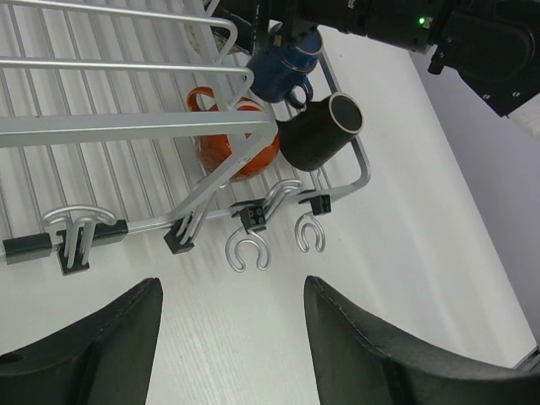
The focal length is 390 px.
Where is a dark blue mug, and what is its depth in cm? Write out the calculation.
Pixel: (281, 66)
Opposite edges: (252, 57), (312, 70)
Apparent size = √((312 − 252)² + (70 − 57)²) = 61 px
Physical size ≈ 7.0 cm
Depth = focal length × physical size ÷ apparent size = 390 × 7.0 ÷ 61 = 44.8 cm
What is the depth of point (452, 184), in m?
0.690
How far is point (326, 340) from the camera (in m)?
0.115
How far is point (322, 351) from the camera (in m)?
0.120
